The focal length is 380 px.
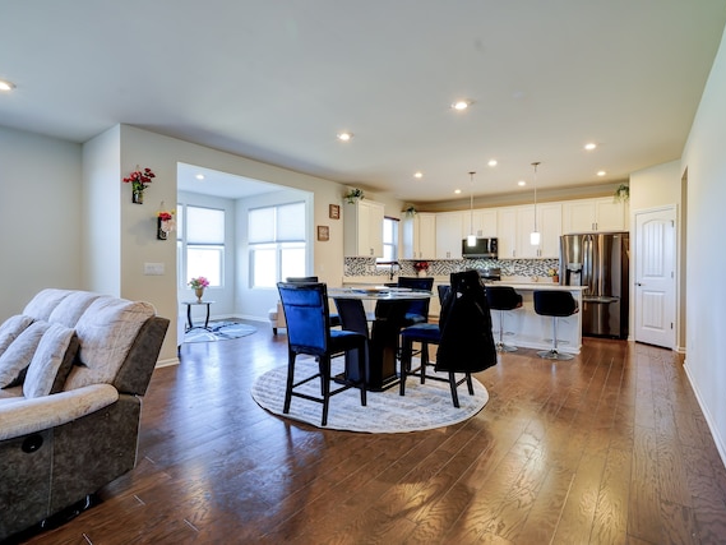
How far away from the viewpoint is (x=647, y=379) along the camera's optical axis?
12.5ft

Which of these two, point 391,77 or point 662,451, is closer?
point 662,451

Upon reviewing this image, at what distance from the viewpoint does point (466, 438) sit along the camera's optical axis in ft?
8.13

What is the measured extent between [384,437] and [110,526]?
1.50 metres

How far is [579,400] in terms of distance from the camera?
3213mm

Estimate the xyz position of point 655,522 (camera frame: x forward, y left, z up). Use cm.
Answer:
(168, -126, -108)

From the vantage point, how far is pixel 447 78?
3004mm

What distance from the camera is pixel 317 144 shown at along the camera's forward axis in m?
4.63

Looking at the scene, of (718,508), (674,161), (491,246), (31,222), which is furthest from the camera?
(491,246)

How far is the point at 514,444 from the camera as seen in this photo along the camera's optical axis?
2396 mm

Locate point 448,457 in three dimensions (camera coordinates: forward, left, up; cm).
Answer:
(223, -49, -107)

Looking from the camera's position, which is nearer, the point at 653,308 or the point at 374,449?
the point at 374,449

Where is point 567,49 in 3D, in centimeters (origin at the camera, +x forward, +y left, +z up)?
(261, -137, 150)

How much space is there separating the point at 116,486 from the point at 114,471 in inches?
6.9

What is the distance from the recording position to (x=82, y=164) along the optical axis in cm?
453

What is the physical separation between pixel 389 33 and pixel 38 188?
13.9ft

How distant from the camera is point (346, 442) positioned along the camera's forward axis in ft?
7.91

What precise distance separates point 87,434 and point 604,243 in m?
6.74

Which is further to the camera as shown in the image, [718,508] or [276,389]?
[276,389]

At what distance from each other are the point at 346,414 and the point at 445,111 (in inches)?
112

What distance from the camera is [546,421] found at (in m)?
2.76

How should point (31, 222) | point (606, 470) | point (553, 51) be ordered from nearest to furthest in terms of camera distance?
1. point (606, 470)
2. point (553, 51)
3. point (31, 222)

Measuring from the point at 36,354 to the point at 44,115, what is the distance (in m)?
2.91
